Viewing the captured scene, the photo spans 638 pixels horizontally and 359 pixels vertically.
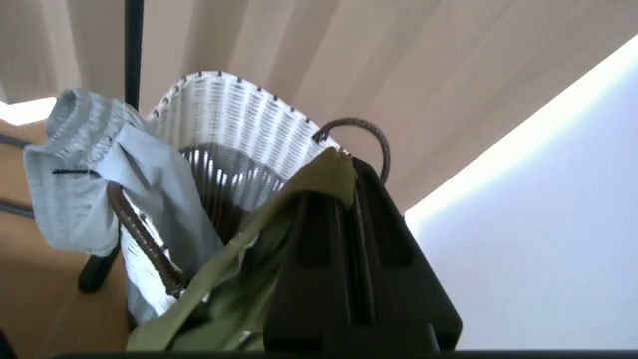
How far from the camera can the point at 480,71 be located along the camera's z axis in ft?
2.206

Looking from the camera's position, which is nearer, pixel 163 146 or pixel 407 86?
pixel 163 146

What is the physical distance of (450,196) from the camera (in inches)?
37.54

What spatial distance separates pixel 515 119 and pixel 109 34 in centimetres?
93.0

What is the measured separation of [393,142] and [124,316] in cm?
73.9

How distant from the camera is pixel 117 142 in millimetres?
286

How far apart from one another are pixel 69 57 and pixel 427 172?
924 mm

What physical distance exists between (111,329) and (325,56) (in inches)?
27.76

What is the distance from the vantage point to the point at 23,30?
65.7 cm

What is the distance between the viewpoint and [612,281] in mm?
582

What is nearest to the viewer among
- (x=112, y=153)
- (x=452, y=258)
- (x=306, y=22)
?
(x=112, y=153)

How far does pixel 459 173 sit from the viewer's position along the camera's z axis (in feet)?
3.062

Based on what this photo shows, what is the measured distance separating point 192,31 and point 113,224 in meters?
0.447

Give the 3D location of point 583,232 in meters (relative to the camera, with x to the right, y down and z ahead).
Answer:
(0.521, 0.105, 0.634)

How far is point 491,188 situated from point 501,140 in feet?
0.424

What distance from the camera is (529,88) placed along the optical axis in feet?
2.282

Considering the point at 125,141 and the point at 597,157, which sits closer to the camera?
the point at 125,141

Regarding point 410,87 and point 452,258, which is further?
point 452,258

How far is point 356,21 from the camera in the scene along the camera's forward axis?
0.602 m

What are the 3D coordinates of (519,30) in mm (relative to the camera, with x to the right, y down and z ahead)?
(373, -282, 599)

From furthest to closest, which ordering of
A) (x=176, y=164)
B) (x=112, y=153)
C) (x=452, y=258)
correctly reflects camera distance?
1. (x=452, y=258)
2. (x=176, y=164)
3. (x=112, y=153)

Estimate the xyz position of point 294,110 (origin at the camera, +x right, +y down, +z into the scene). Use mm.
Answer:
(-45, -119, 544)

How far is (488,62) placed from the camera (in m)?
0.655
